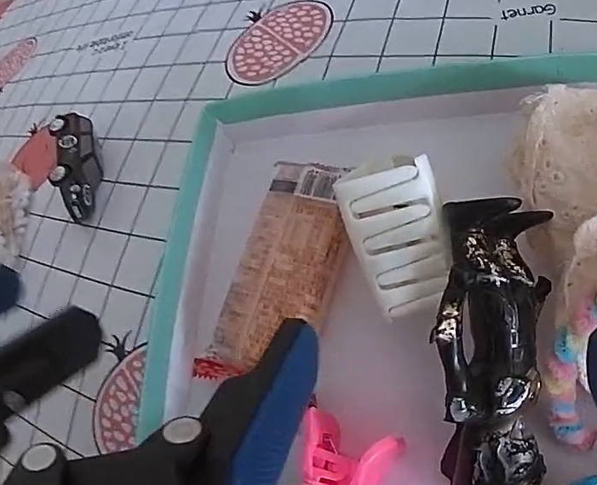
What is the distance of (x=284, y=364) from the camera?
0.099 meters

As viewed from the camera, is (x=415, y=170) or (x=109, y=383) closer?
(x=415, y=170)

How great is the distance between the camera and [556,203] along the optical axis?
6.16 inches

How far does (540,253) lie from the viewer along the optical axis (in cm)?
16.9

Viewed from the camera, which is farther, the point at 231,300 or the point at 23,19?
the point at 23,19

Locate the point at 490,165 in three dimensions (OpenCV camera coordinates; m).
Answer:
(0.079, -0.032, 0.207)

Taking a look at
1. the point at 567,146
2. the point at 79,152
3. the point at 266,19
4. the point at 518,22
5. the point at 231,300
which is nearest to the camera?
the point at 567,146

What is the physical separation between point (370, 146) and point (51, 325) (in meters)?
0.157

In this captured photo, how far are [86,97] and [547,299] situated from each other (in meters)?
0.336

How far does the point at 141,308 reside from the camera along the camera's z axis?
25.4 cm

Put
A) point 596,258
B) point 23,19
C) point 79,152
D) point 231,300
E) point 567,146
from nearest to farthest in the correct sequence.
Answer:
point 596,258
point 567,146
point 231,300
point 79,152
point 23,19

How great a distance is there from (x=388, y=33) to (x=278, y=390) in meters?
0.229

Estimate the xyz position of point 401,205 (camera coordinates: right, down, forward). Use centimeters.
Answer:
(3.2, -1.1, 16.0)

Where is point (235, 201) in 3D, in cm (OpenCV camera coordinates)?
(-3.1, -1.9, 25.1)

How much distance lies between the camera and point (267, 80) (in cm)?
28.6

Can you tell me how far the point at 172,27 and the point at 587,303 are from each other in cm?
33.3

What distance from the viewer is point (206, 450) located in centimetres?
8.0

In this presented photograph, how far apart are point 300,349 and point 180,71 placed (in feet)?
0.870

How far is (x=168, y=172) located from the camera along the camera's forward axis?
0.286 metres

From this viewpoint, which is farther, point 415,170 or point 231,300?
point 231,300

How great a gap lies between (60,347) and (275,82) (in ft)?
0.631

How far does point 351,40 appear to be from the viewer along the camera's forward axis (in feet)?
0.907

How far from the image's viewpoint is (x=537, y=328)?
154 mm
